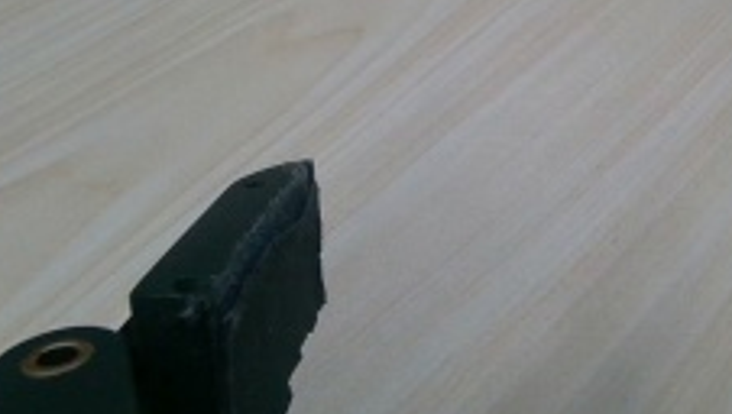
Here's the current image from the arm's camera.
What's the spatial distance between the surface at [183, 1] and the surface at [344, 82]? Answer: approx. 64 millimeters
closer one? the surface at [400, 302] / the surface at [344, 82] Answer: the surface at [400, 302]
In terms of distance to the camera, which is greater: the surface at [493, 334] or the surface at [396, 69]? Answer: the surface at [396, 69]
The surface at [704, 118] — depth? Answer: approx. 184 millimeters
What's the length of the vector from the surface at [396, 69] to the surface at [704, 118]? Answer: approx. 90 millimeters
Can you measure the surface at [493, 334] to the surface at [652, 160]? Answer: approx. 66 millimeters
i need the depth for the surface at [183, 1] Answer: approx. 231 millimeters
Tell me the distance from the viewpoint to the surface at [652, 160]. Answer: approx. 179 millimeters
